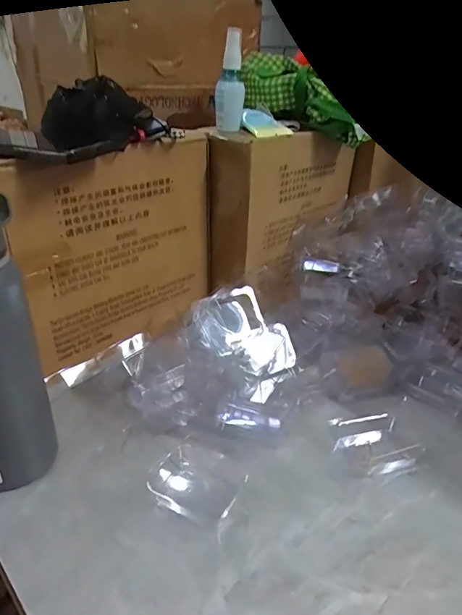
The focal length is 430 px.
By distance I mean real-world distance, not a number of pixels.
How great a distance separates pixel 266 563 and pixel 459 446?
26.2 cm

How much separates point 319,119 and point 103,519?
1.870ft

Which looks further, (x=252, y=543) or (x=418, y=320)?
(x=418, y=320)

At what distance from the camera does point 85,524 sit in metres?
0.384

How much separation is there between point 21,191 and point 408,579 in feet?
1.607

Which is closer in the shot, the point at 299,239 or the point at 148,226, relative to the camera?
the point at 148,226

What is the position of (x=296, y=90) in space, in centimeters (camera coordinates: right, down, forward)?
(9.7, -32.2, 63.7)

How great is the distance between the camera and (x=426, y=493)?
42.2 centimetres

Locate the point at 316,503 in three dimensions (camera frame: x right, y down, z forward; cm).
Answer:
(8.0, 18.6, 40.7)

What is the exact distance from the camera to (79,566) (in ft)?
1.160

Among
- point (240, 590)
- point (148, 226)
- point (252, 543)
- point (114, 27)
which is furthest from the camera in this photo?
point (114, 27)

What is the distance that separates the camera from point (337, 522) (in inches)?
15.38

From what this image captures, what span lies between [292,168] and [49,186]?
0.336m

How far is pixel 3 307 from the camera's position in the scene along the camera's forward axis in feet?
1.150

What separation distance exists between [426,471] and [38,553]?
0.373 m

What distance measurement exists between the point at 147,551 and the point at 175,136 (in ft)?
1.435

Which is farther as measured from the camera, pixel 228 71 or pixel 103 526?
pixel 228 71

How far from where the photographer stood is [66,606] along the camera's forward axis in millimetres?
328

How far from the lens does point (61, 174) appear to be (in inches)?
17.74

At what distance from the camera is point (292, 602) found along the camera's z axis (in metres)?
0.330

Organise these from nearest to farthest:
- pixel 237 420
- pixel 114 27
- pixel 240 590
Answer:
pixel 240 590 < pixel 237 420 < pixel 114 27

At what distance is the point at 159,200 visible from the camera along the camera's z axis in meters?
0.553

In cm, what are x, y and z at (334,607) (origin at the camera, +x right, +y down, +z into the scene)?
(7.9, 22.9, 32.9)
